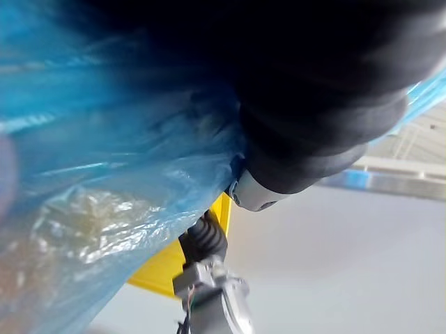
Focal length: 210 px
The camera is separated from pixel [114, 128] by 8 centimeters.
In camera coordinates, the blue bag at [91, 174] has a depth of 8 centimeters.
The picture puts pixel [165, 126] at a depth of 8 centimeters.
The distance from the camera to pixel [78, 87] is 7 centimeters.
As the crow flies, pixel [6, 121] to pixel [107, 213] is 4 centimeters.
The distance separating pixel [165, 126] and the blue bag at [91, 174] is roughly 3 centimeters.
